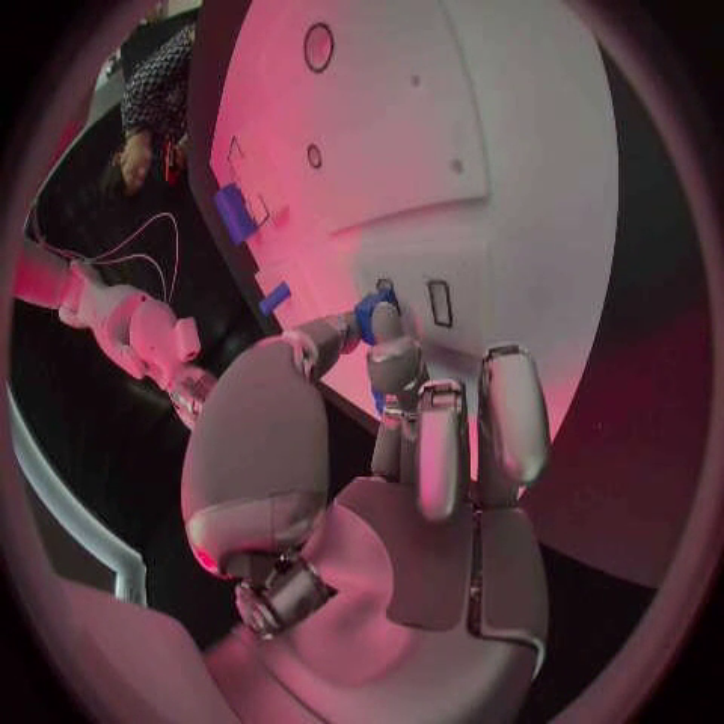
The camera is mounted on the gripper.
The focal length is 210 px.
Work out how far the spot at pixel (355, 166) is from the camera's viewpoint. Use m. 0.087 m or so.
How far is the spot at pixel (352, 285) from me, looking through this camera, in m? 0.154 m from the camera.
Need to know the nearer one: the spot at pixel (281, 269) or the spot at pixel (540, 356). The spot at pixel (540, 356) is closer to the camera.
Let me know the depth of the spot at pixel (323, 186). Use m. 0.109 m from the camera.
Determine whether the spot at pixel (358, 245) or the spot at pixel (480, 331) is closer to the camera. The spot at pixel (480, 331) is closest.
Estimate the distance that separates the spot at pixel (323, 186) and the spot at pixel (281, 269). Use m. Estimated: 0.143 m.
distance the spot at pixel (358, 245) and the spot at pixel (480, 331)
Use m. Just about 0.087 m.
